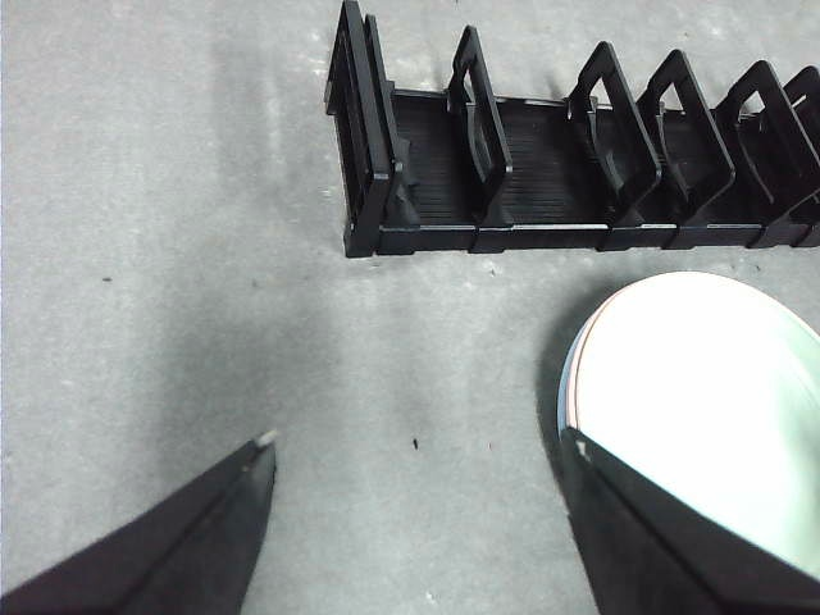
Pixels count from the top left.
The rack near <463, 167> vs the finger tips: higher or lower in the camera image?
higher
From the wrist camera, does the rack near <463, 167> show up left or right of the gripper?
right
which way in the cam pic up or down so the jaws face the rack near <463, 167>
up
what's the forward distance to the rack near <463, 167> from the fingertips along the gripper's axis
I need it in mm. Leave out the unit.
287
